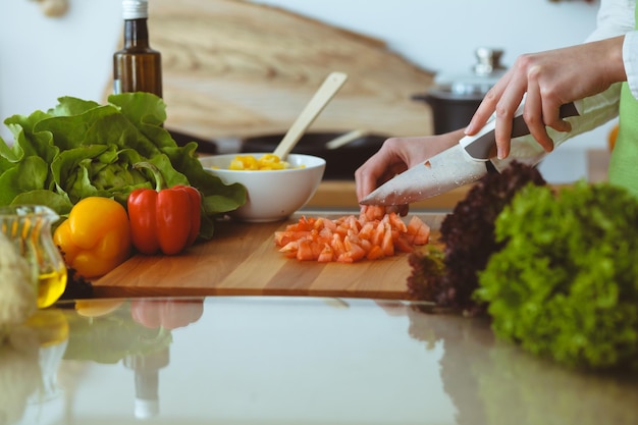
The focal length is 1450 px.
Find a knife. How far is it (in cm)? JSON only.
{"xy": [450, 165], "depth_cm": 176.9}
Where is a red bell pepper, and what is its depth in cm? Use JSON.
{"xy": [163, 216], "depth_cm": 169.5}
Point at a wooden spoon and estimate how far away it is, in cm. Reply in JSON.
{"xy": [310, 113], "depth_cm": 199.6}
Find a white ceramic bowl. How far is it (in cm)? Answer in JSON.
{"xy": [270, 184], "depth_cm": 189.1}
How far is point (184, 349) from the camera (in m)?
1.36
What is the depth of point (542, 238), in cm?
127.7
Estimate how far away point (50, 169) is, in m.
1.75
